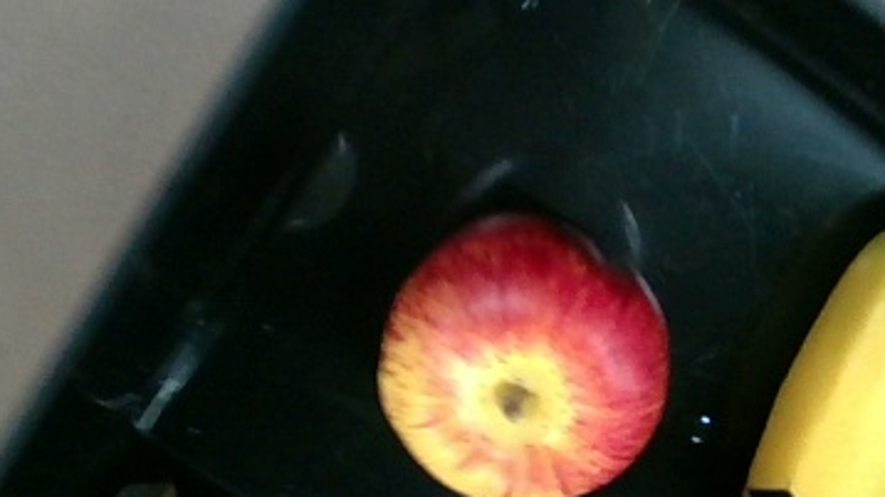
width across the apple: 72 mm
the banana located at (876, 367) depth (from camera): 256 mm
